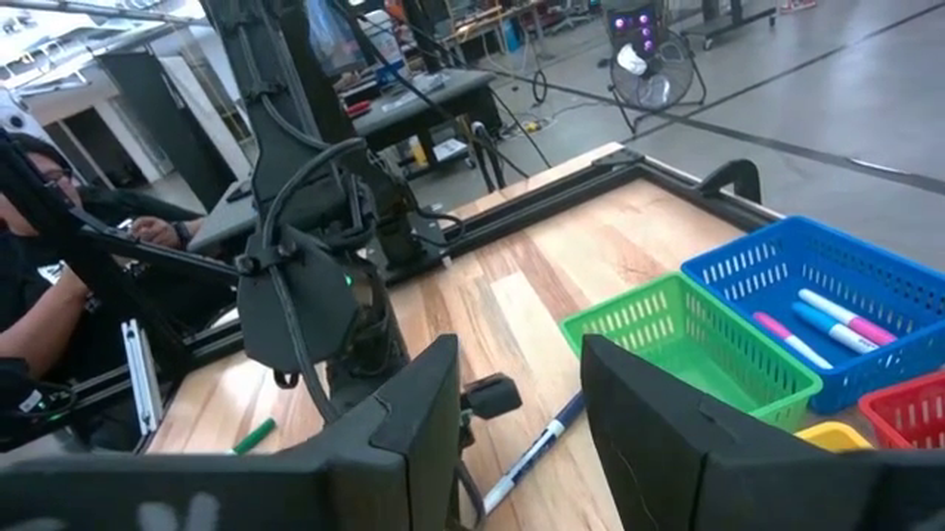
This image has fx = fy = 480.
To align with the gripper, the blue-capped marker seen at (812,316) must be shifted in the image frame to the left.
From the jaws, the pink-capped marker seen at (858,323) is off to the right as seen in the photo.
